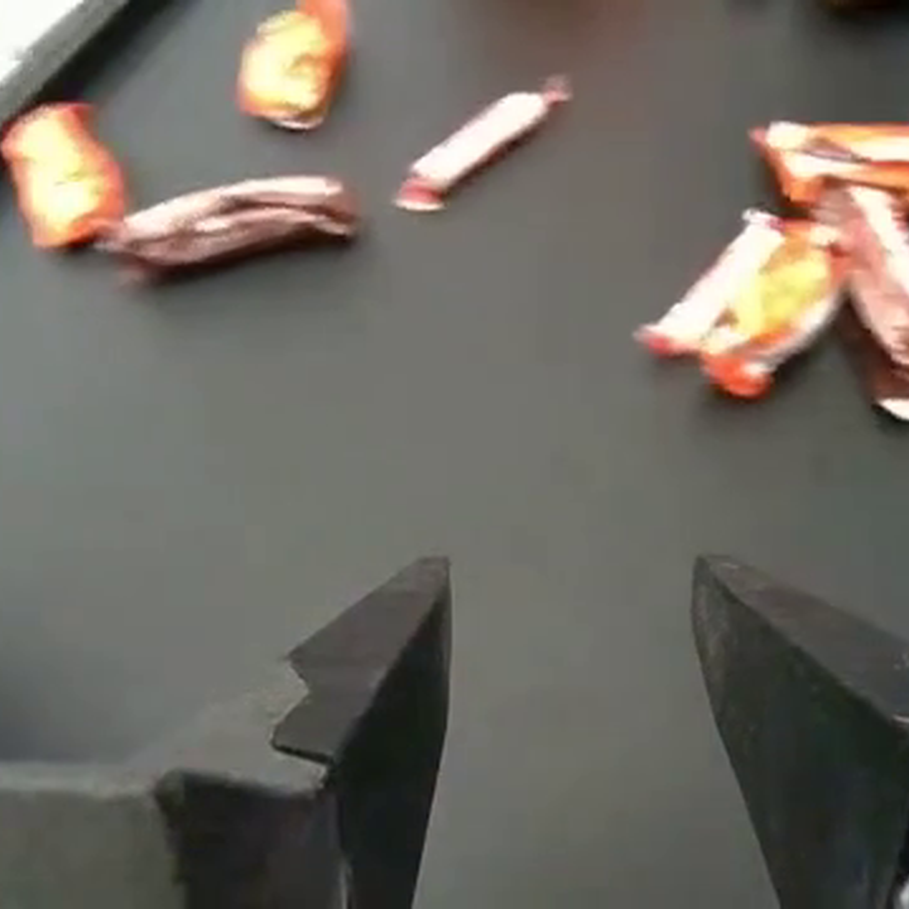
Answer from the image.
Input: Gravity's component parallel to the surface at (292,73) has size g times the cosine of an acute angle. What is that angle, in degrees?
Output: 67°
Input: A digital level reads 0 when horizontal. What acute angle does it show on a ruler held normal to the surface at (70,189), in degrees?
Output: 73°
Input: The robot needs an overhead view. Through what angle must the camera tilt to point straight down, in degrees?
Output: 30°
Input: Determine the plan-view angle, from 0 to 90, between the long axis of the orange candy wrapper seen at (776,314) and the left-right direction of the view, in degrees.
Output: 49°
